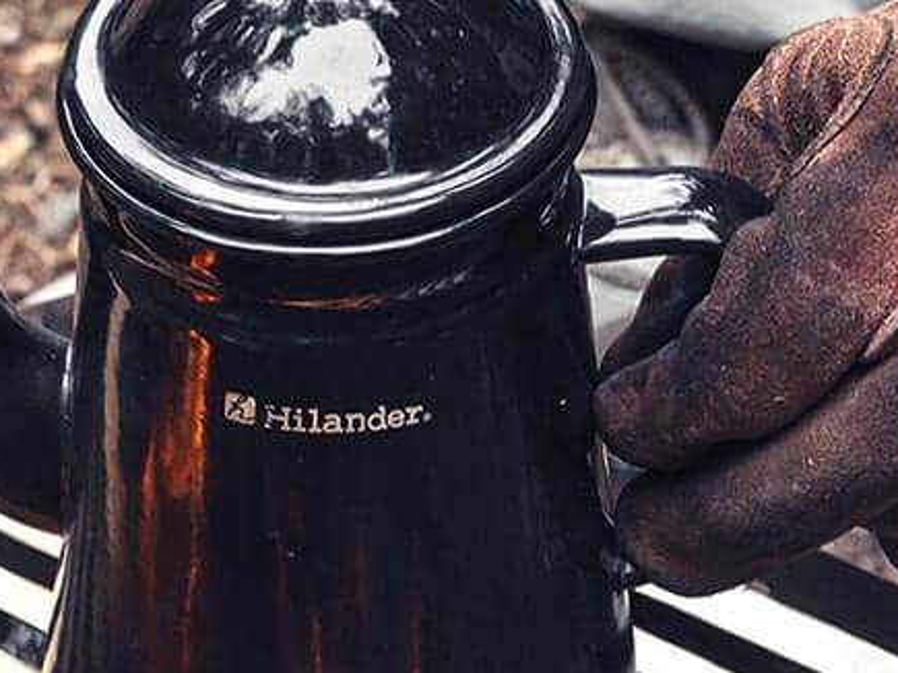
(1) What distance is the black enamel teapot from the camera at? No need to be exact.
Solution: Around 66 cm.
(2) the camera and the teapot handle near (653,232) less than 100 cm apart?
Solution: yes
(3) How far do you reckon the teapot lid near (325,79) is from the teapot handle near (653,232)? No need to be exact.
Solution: ~8 cm
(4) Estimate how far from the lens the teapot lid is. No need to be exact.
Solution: About 64 cm.
